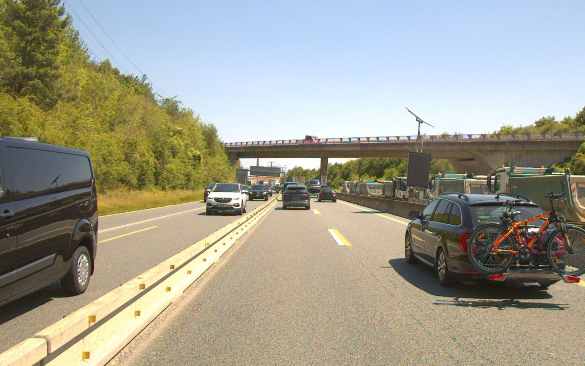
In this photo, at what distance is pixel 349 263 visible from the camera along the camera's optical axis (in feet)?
38.3

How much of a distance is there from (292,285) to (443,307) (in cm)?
251

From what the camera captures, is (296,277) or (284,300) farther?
(296,277)

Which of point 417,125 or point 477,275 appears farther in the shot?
point 417,125

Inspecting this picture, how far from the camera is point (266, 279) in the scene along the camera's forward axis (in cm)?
977

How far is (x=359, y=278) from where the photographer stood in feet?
32.4

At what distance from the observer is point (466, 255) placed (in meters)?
7.82

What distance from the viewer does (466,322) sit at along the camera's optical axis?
6.87 m

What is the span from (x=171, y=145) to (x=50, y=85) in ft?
94.2

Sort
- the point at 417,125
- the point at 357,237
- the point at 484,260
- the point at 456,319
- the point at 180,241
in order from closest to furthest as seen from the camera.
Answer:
the point at 456,319 < the point at 484,260 < the point at 180,241 < the point at 357,237 < the point at 417,125

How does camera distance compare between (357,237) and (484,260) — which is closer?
(484,260)

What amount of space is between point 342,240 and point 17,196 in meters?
11.8

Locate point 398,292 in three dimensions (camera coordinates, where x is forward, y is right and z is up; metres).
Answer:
(8.57, 1.57, -1.54)

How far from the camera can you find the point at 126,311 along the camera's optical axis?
5.76 meters

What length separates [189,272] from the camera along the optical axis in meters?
9.00

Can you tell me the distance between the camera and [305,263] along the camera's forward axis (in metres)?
11.6

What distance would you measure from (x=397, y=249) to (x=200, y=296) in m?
7.71

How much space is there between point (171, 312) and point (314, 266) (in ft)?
15.2

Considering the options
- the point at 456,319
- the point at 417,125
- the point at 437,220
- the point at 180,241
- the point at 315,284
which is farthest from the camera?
the point at 417,125

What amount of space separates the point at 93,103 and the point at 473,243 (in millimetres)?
43074

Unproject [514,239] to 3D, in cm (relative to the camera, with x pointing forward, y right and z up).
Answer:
(749, 289, -70)

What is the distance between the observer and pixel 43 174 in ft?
23.1

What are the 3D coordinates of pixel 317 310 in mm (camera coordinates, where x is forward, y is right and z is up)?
(7299, 313, -1522)
